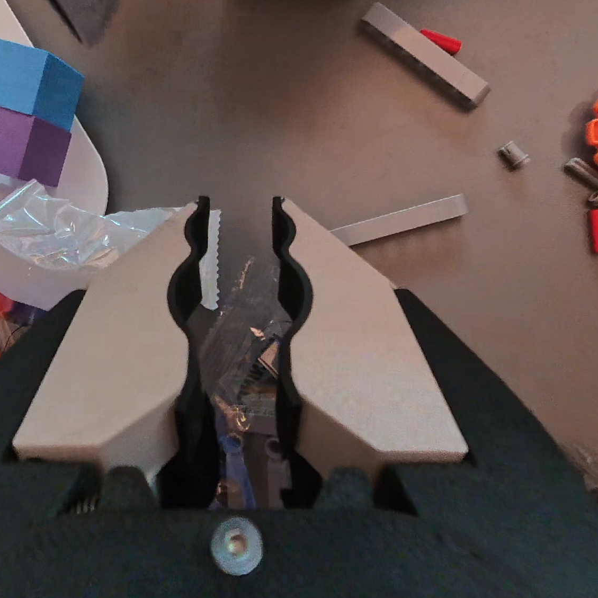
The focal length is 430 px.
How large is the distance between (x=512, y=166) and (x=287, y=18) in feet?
0.35

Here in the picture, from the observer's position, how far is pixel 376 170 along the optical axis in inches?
6.72

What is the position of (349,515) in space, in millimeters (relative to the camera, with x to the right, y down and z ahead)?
(5, 25, 57)

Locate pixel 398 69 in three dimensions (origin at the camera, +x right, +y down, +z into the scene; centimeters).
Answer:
(3.8, -9.2, 16.4)

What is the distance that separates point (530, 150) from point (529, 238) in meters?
0.03

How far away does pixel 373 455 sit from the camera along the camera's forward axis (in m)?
0.07

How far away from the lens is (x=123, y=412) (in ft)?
0.22

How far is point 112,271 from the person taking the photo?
9.4 centimetres

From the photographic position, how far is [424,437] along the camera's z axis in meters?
0.07

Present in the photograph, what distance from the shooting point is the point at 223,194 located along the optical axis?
174 mm

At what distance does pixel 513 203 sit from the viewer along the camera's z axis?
17.1cm

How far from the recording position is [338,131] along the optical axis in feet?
0.55

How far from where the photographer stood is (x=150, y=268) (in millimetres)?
96

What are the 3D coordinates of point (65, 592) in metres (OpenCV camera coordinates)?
(-0.025, 0.031, 0.047)
